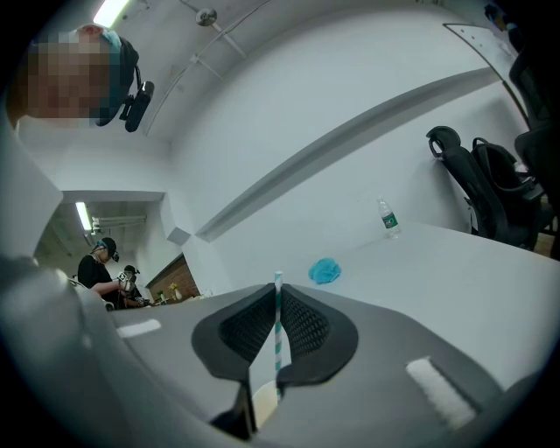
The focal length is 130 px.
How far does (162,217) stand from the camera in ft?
4.743

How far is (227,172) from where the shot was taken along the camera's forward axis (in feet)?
3.688

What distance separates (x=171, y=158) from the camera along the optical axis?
159.8 cm

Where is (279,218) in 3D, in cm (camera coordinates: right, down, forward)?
(-0.5, -2.5, 111.0)

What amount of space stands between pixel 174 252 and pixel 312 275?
232.5cm

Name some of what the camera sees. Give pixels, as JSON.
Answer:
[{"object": "cup", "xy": [262, 404]}, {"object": "straw", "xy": [278, 332]}]

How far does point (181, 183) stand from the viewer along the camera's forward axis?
1481mm

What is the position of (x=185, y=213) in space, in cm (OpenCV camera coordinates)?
(-116.9, -10.1, 143.6)

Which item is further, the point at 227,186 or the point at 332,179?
the point at 227,186

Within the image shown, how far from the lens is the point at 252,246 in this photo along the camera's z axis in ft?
4.105

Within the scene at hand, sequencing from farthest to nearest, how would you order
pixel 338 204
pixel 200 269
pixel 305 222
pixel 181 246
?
pixel 181 246
pixel 200 269
pixel 305 222
pixel 338 204

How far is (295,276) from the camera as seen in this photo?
2.735ft

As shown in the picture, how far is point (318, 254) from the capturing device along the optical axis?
98.6 cm

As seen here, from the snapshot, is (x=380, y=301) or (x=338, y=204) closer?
(x=380, y=301)

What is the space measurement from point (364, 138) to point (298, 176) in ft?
1.904

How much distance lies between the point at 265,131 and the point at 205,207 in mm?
964

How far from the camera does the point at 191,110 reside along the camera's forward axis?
1.366m

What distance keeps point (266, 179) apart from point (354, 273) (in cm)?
88.5
